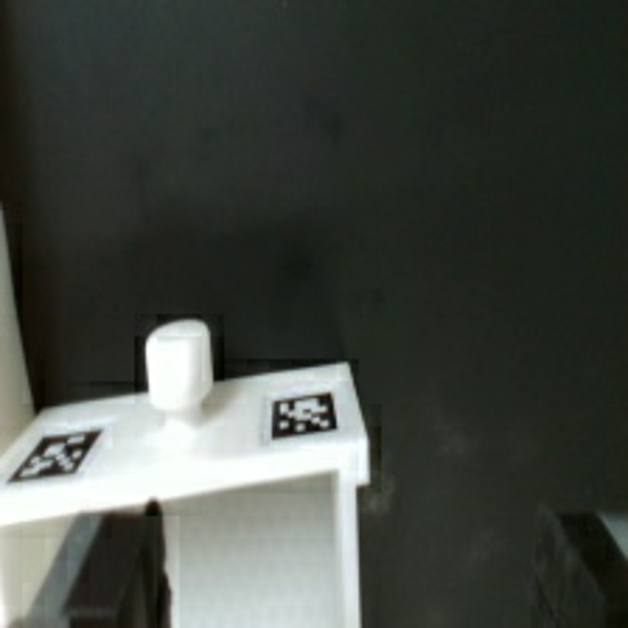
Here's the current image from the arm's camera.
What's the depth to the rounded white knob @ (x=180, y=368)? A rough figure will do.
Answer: roughly 13cm
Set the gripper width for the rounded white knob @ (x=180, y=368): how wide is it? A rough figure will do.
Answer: roughly 2cm
